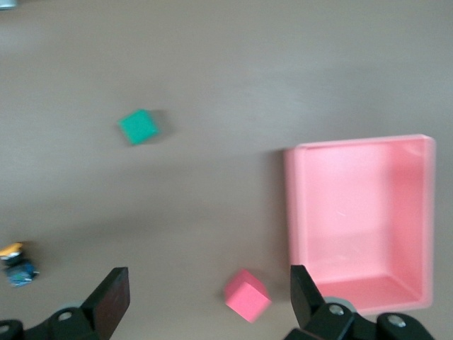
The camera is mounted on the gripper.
The estimated width of the red cube at (248,296) is 3.7 inches.
The estimated depth of the red cube at (248,296) from the camera is 20.6 inches.
The distance from the camera to the pink tray at (362,152) is 22.2 inches.
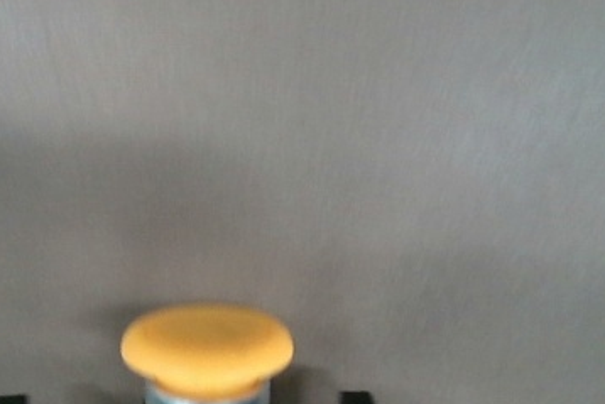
The estimated width of the button at (205,345) is 1.5 inches.
The estimated depth of the button at (205,345) from the camera is 5.7 inches.
